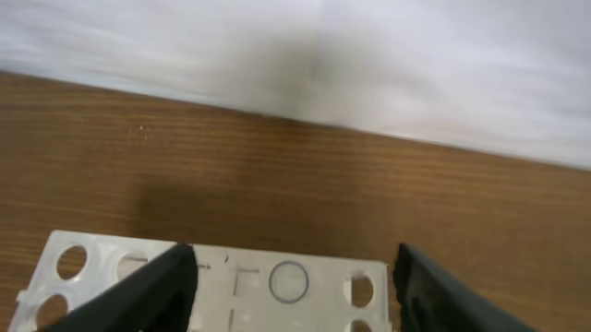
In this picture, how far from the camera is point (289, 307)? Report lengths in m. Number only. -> 0.156
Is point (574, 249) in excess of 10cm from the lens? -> yep
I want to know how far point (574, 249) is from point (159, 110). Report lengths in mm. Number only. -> 416
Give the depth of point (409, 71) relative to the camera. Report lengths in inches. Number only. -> 9.2
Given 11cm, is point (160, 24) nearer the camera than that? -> nope
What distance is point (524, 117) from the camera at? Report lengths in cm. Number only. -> 26.0
